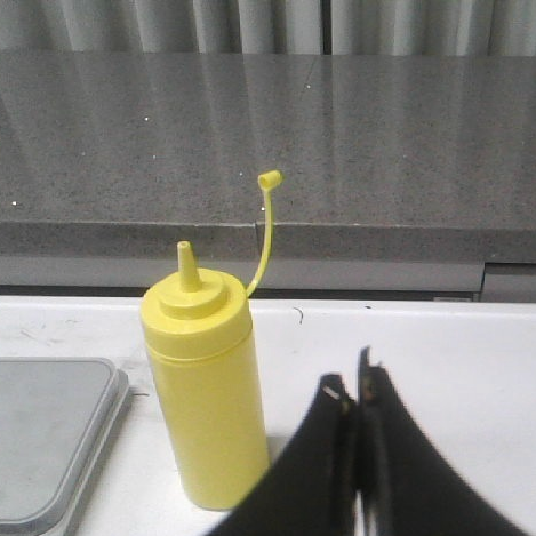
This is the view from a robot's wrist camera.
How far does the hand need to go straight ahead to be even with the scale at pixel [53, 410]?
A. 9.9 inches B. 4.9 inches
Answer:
A.
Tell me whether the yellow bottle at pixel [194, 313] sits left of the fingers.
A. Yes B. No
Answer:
A.
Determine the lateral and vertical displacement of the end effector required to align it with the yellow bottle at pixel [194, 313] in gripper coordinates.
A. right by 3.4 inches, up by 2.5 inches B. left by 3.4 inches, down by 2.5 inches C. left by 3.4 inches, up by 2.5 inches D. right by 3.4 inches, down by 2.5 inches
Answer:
B.
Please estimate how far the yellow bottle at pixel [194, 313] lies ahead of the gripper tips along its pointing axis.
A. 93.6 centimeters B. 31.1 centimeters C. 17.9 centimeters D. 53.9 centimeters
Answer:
C.
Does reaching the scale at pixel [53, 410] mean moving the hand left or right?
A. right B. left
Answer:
B.
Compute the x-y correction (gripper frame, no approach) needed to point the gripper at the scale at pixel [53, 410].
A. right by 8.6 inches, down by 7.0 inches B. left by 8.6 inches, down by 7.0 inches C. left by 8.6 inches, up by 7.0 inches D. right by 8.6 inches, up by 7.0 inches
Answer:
B.
